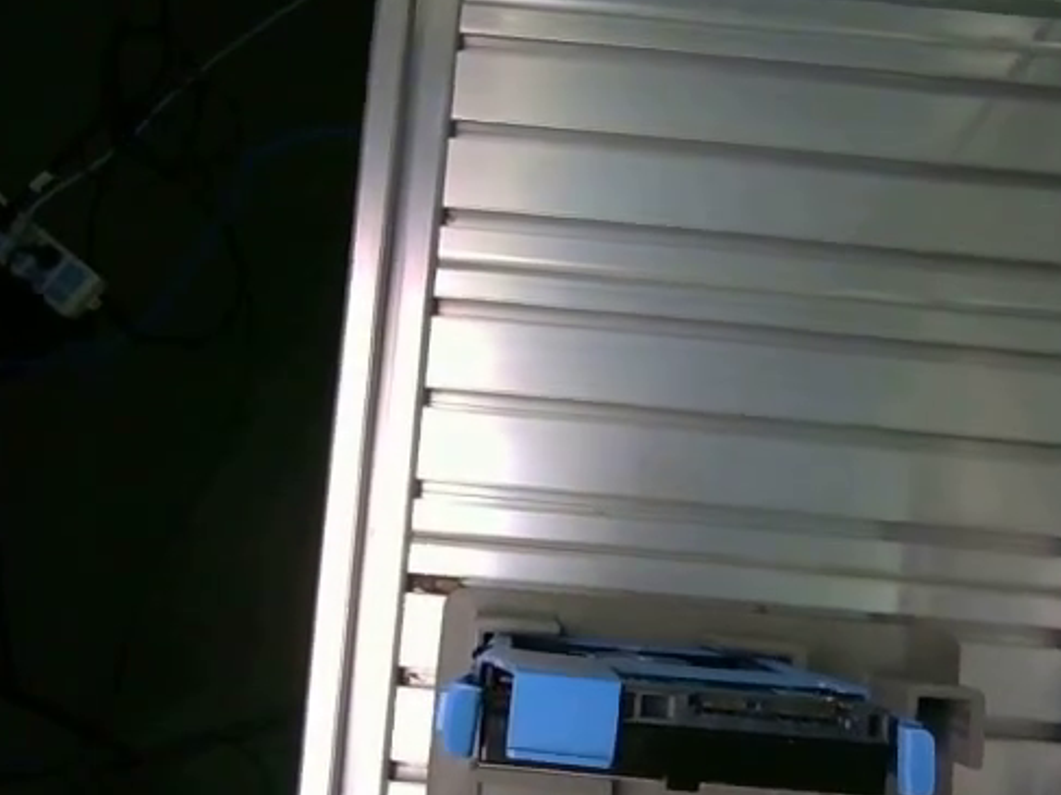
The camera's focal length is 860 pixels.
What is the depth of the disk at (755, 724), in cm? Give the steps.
Actual span ≈ 11.9 cm
Opposite edges: (439, 694), (942, 742)
Span in the image = √((942 - 439)² + (742 - 694)²) = 505 px
Depth = focal length · actual span / span in the image = 860 · 11.9 / 505 = 20.3 cm
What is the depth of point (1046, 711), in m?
0.365
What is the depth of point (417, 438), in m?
0.371
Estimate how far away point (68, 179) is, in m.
1.208
